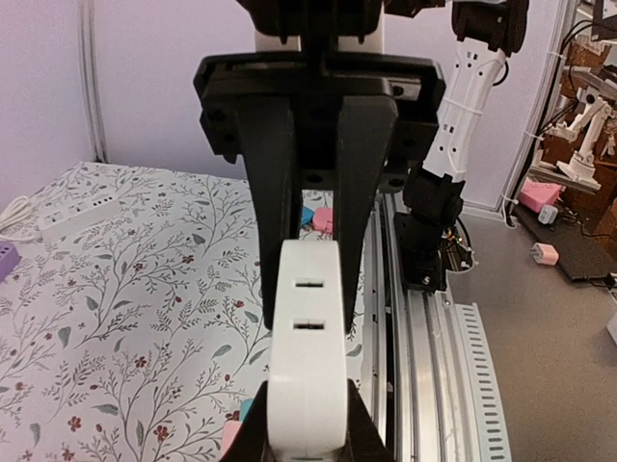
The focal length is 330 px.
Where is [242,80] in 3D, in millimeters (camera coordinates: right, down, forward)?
(-23, -53, 111)

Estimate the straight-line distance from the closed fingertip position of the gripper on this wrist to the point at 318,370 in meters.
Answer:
0.039

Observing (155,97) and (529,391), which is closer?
(529,391)

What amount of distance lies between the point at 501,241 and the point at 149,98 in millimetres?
831

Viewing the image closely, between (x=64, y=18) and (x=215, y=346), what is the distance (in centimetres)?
76.9

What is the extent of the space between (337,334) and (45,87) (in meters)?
0.808

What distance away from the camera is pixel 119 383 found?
28.4cm

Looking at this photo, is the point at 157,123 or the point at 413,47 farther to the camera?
the point at 157,123

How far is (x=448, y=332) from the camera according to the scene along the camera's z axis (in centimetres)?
38.7

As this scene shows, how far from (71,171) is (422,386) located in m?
0.830

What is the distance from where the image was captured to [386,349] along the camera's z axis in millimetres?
368

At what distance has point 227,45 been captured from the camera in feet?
1.919

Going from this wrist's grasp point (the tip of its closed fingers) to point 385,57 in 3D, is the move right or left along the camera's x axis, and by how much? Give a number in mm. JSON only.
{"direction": "right", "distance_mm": 31}

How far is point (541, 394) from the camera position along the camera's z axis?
11.95 inches

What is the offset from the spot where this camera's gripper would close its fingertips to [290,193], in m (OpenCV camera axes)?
(-0.005, -0.063, 0.014)

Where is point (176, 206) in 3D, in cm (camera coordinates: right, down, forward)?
(-23.6, -3.7, 57.2)

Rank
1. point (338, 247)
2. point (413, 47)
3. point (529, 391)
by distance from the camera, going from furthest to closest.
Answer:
point (413, 47)
point (529, 391)
point (338, 247)

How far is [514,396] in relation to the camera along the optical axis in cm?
30.5

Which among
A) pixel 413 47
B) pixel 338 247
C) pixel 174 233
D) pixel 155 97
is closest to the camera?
pixel 338 247

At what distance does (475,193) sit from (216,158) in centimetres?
60.1

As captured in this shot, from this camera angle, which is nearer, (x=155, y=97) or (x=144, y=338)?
(x=144, y=338)

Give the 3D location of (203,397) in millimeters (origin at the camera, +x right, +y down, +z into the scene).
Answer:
(-103, 173, 292)

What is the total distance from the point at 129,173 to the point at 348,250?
0.705 metres

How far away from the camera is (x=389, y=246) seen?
1.758 ft

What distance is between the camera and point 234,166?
28.81 inches

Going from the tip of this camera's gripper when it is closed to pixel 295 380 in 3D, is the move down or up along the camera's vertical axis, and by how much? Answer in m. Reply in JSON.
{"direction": "up", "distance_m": 0.022}

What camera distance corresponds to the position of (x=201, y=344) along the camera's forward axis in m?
0.345
